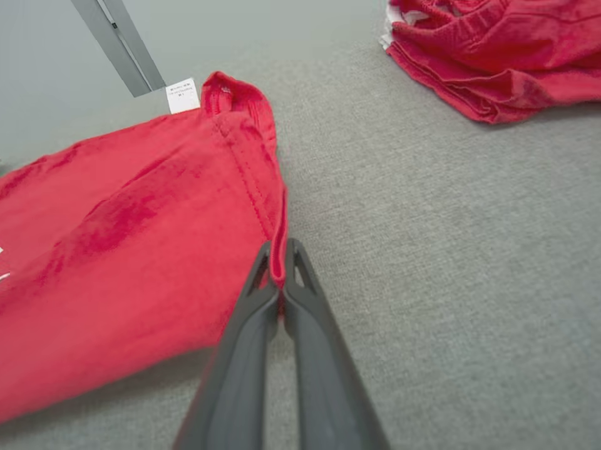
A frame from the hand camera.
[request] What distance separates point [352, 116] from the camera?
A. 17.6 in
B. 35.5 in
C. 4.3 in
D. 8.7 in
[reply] D.
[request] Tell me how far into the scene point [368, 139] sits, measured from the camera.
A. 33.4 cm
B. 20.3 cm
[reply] B.
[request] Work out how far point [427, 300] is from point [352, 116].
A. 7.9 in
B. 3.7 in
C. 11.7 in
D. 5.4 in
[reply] D.
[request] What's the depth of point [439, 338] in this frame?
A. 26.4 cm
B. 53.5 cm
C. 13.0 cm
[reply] C.
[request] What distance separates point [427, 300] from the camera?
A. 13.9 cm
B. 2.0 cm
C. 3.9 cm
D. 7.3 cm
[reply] A.
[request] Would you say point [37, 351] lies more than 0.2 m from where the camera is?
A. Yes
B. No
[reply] B.
